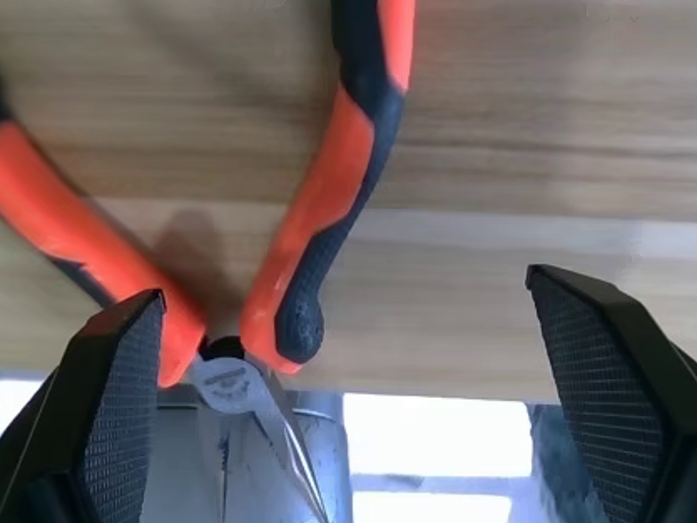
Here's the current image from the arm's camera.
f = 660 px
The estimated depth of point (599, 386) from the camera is 11 centimetres.
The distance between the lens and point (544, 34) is 15 centimetres.
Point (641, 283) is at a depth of 18 centimetres.
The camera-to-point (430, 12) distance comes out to 14 centimetres.
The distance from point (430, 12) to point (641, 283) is 9 centimetres.
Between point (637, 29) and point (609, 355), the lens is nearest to point (609, 355).
